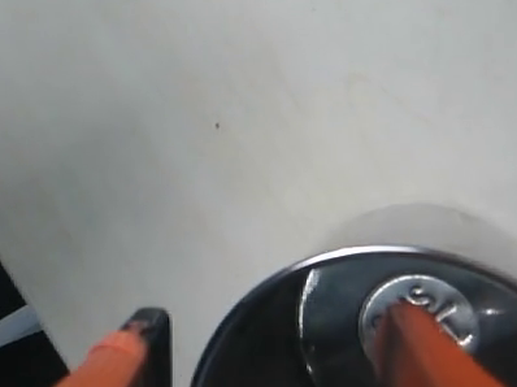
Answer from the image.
In the gripper's frame, the steel mug at (353, 377)'s up/down displacement from the approach line is 5 centimetres down.
To be in line with the steel mug at (353, 377), the fingertips should slide 2 centimetres to the right.
The remaining forward travel before the fingers are even with the steel mug at (353, 377) is 6 centimetres.
